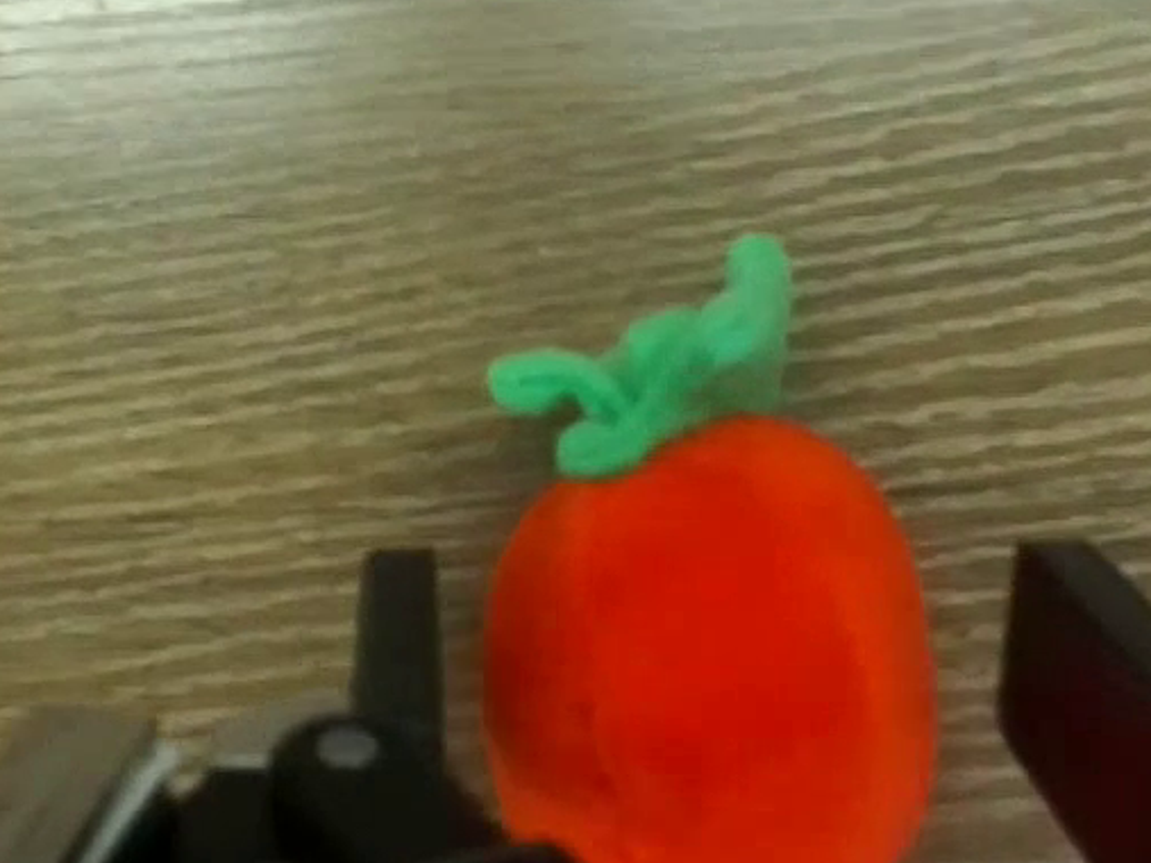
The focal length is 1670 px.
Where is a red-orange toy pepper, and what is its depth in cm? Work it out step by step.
Location: (704, 593)
Opposite edges: (487, 726), (907, 547)
Size in pixels = sqrt((907 - 487)^2 + (726 - 547)^2) = 457 px
Real size ≈ 4.6 cm
Distance from the camera = focal length * real size / size in pixels = 1670 * 4.6 / 457 = 16.8 cm
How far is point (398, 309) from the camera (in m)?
0.195
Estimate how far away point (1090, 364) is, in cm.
19.3
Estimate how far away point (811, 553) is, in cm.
16.3
